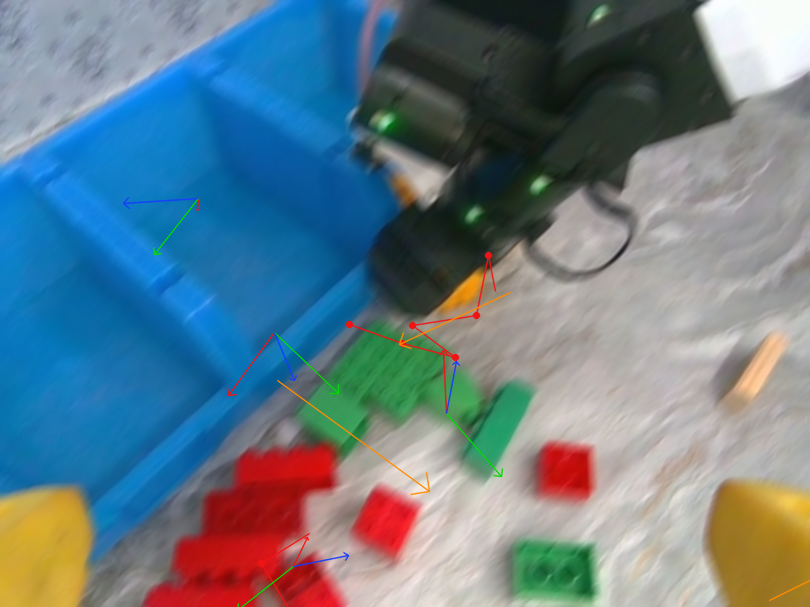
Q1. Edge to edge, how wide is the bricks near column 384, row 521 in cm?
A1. 3 centimeters.

